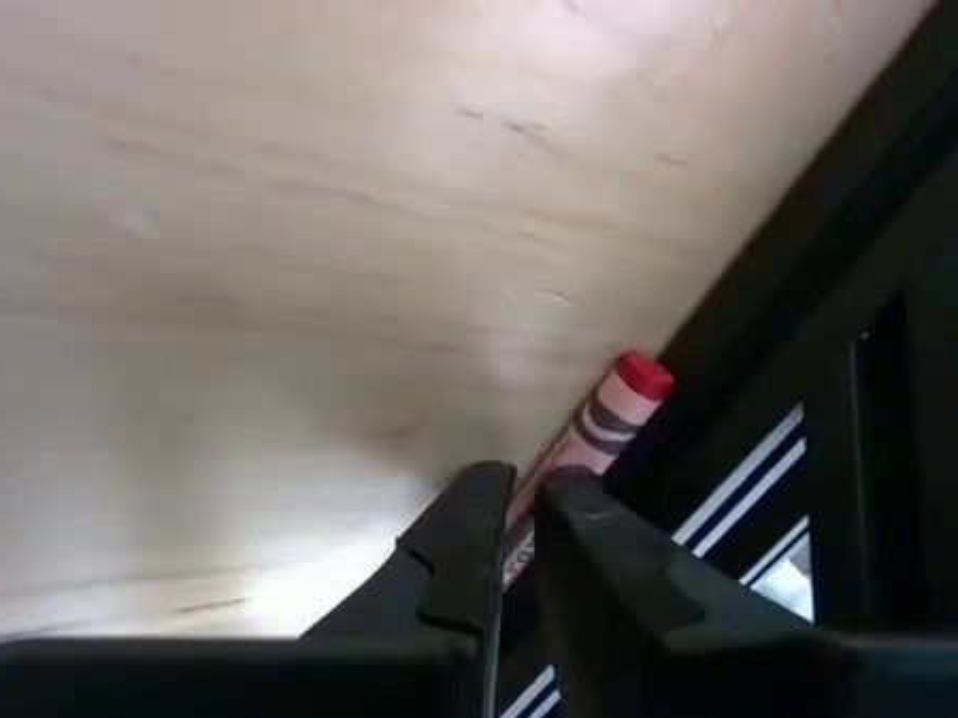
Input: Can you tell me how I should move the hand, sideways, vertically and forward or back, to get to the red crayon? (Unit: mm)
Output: right by 13 millimetres, then up by 18 millimetres, then back by 4 millimetres
